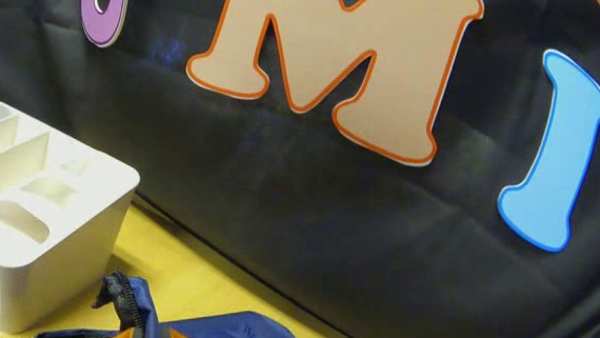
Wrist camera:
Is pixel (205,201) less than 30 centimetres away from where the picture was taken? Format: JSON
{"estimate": false}

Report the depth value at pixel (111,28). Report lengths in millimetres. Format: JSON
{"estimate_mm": 467}

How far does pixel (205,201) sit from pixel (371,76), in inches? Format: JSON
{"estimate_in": 13.5}

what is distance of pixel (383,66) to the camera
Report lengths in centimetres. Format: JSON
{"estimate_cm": 38.4}

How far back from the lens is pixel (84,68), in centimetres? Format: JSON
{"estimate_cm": 53.7}

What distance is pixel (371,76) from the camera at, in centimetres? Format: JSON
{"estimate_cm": 39.3}

